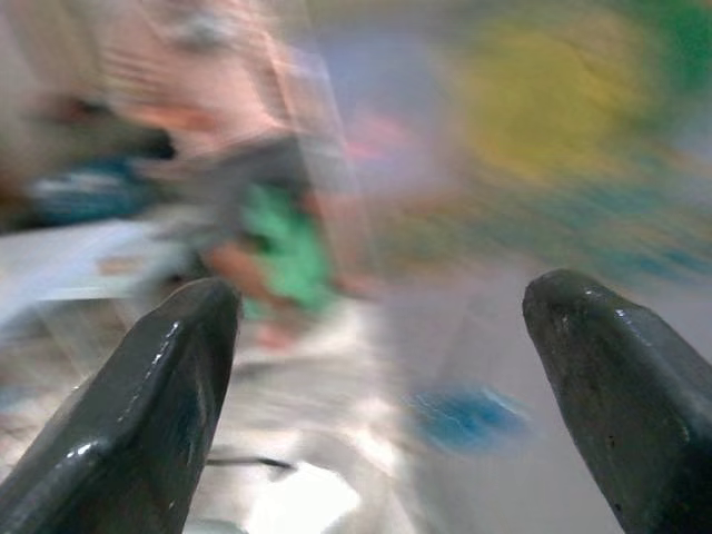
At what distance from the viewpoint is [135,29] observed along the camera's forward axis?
2.888 feet

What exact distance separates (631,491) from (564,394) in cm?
1.9

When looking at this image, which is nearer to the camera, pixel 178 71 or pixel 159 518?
pixel 159 518

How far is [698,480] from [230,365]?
7.9cm

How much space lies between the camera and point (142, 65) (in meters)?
0.89

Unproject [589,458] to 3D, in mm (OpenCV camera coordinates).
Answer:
(40, 34, 76)

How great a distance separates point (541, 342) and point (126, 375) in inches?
3.02

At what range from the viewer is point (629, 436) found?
0.219 feet

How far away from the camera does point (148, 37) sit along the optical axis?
878 millimetres

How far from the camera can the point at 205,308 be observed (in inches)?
3.10

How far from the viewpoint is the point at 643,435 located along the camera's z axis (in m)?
0.06

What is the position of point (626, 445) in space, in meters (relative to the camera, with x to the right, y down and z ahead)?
(0.041, 0.028, 0.067)

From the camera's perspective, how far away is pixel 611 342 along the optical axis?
0.07 metres

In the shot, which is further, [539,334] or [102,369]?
[539,334]

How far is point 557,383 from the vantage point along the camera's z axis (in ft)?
0.28

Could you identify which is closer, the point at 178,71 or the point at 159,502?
the point at 159,502

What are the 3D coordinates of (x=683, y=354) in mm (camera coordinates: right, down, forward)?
(46, 13, 62)

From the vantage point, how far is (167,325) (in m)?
0.07

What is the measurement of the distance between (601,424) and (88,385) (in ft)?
0.26

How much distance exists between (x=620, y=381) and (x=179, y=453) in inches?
2.68

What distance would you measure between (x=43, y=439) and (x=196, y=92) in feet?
3.02

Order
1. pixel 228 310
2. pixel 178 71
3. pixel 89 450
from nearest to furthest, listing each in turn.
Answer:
pixel 89 450
pixel 228 310
pixel 178 71

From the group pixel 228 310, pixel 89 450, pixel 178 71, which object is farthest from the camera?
pixel 178 71
